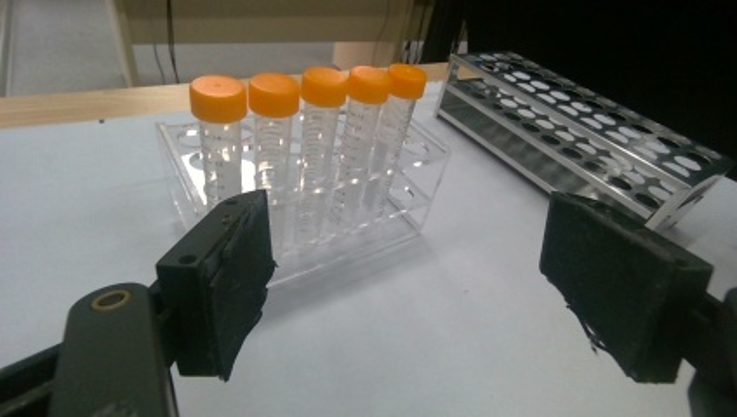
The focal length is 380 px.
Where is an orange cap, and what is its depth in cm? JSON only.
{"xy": [218, 105], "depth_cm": 14.0}
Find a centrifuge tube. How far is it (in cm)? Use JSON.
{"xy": [324, 80], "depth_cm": 16.5}
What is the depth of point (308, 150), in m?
0.186
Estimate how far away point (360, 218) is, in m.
0.234
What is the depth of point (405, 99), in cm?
19.2
